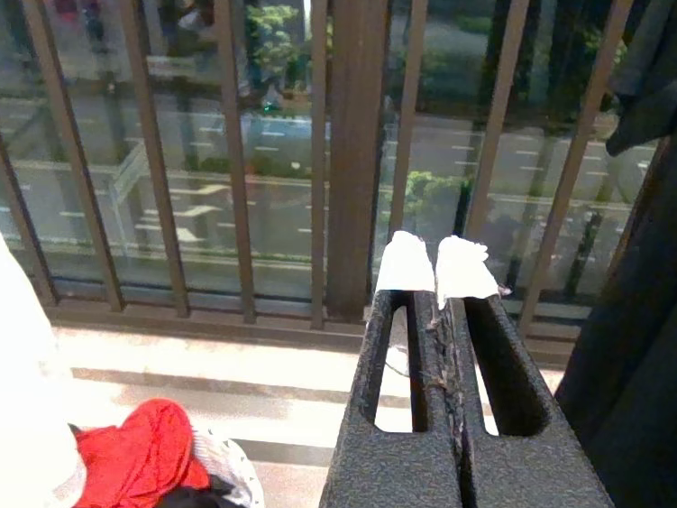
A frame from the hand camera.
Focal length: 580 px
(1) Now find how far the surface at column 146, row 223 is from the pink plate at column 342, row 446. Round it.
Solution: I can't spot any pink plate.
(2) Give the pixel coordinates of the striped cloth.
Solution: I don't see the striped cloth anywhere in the frame.
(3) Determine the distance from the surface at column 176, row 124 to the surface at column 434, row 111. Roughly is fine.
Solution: Best guess: 412 millimeters.
